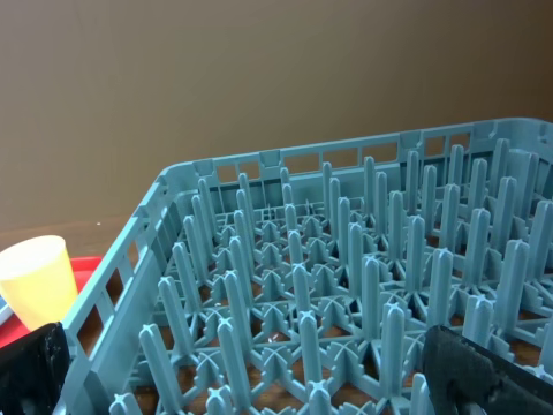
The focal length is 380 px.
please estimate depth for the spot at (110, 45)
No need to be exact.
I'd estimate 52 cm.
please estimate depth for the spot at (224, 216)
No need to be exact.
I'd estimate 51 cm.
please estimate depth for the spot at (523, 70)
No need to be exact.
I'd estimate 57 cm.
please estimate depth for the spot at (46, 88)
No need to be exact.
I'd estimate 53 cm.
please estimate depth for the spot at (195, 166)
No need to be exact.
I'd estimate 50 cm.
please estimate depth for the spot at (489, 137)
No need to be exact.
I'd estimate 51 cm.
